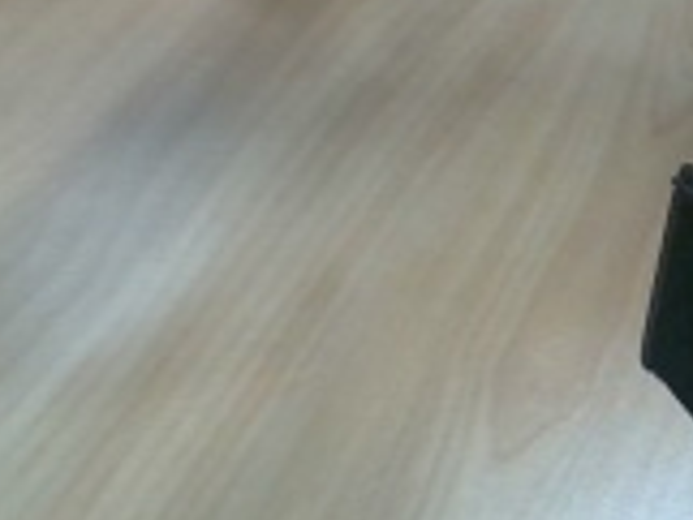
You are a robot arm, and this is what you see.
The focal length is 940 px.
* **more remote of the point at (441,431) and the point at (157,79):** point at (157,79)
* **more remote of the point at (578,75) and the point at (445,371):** point at (578,75)
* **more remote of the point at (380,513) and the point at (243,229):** point at (243,229)
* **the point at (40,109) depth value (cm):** 26.3
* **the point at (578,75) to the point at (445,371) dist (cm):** 12.4
